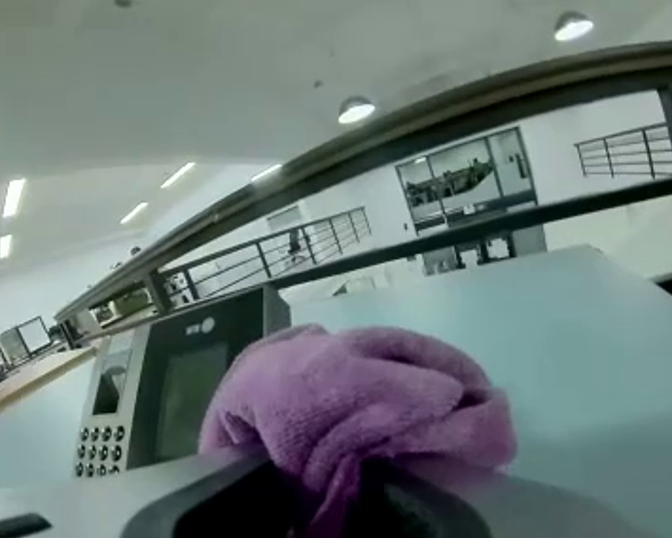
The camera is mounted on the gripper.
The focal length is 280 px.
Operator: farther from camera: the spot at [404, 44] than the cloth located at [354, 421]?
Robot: yes
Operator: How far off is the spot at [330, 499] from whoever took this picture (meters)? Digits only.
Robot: 0.075
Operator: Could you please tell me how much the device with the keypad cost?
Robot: I'm sorry, but the photo doesn't show what it cost, so I can't tell.
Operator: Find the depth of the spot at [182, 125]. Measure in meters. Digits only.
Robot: 2.758
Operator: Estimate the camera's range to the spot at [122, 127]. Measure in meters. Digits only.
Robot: 2.170
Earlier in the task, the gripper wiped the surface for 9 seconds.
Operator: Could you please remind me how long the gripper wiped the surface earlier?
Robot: 9 seconds.
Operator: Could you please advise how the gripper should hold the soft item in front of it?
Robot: Please keep a firm, steady pinch on a gathered fold so that it doesn't slip out.
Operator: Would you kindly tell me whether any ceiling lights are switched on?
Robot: Yes, several ceiling lights are glowing.
